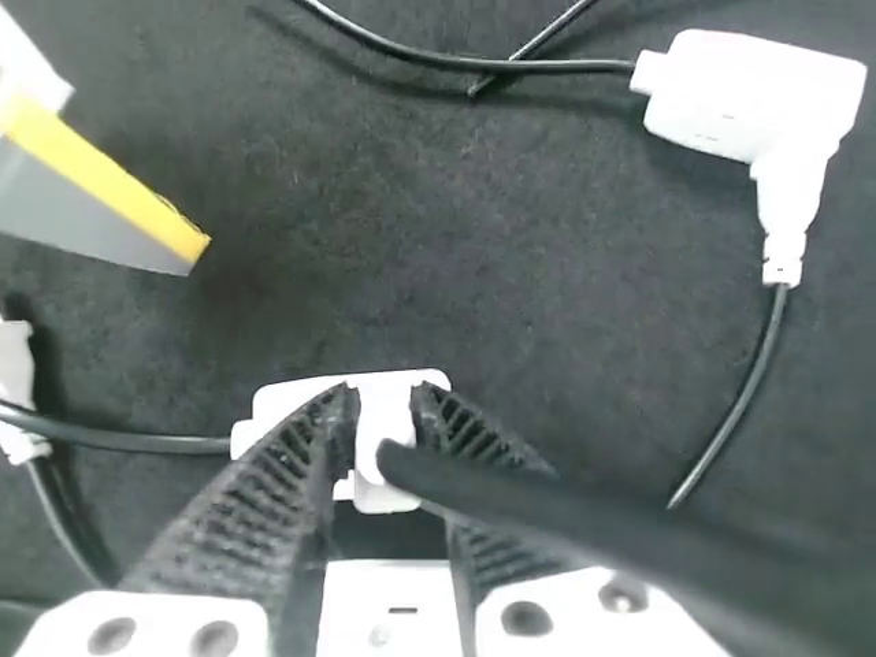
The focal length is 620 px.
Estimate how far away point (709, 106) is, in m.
0.166
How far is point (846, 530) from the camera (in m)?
0.157
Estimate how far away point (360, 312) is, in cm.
17.5
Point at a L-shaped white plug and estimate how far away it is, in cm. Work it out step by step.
Position in the image: (734, 104)
Edges: (644, 117), (824, 177)
Size in pixels = √((824 - 644)² + (177 - 117)²) = 190 px
True size ≈ 5.0 cm
Distance = focal length × true size / size in pixels = 620 × 5.0 / 190 = 16.3 cm
